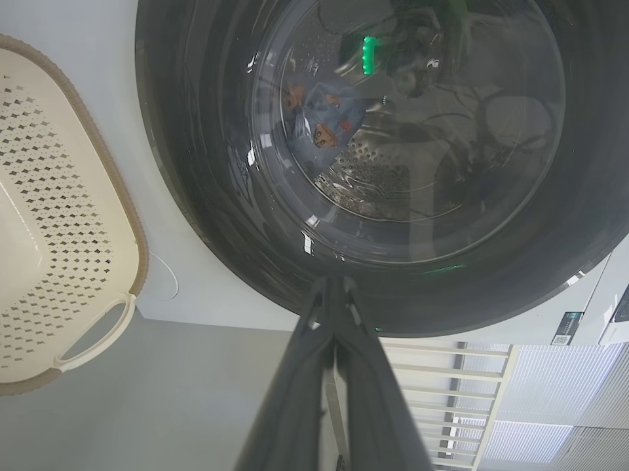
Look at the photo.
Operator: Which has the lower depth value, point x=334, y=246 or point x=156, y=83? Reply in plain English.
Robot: That's point x=156, y=83.
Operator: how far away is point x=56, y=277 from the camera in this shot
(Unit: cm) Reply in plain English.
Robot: It's roughly 43 centimeters from the lens.
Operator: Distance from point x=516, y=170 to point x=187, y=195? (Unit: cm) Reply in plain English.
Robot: ~34 centimeters
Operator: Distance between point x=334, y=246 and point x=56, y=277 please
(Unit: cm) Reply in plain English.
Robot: approx 36 centimeters
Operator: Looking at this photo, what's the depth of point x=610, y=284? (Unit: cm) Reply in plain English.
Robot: Somewhere near 34 centimeters.
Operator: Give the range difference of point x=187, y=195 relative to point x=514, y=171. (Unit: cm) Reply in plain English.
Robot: Around 6 centimeters, I think.
